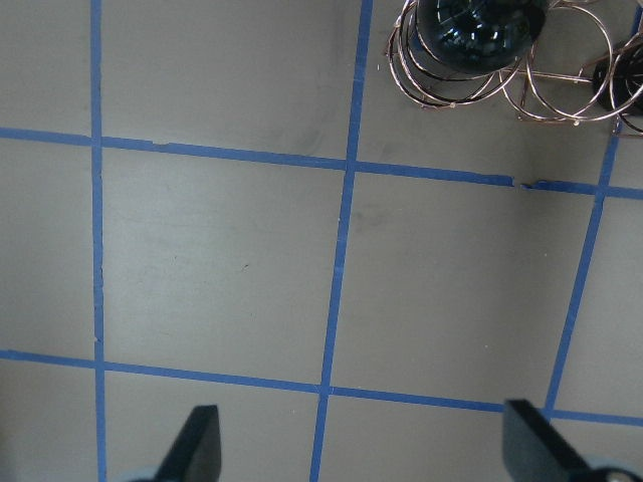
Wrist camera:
From the viewpoint of this photo, the surface at (x=253, y=232) is 0.462 m away.
From the viewpoint of this photo, the surface at (x=449, y=176) is 0.441 m away.
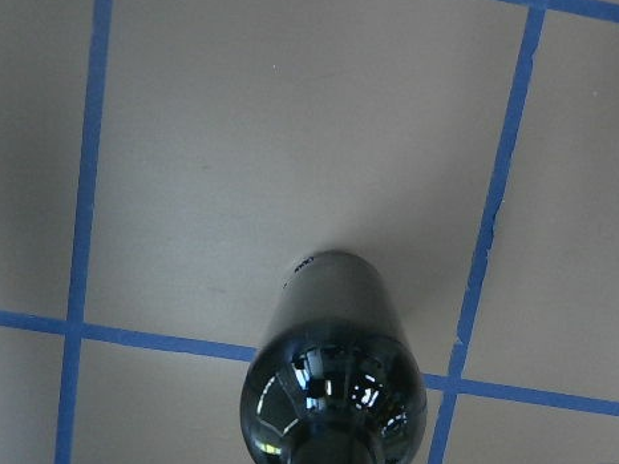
From the viewpoint of this photo, the surface at (x=343, y=93) is 0.361 m away.
From the viewpoint of this photo, the surface at (x=468, y=311) is 0.380 m away.
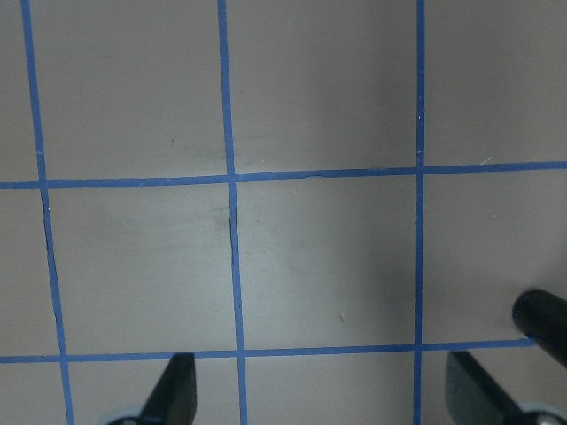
From the viewpoint of this photo, the surface at (x=67, y=34) is 0.502 m away.
From the viewpoint of this photo, the surface at (x=81, y=37) is 0.503 m away.
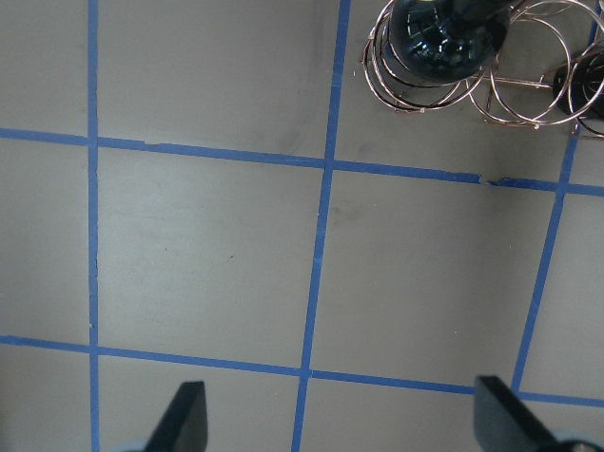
From the viewpoint of this photo, the surface at (x=303, y=380) is 0.508 m away.
From the viewpoint of this photo, the surface at (x=202, y=168) is 0.458 m away.
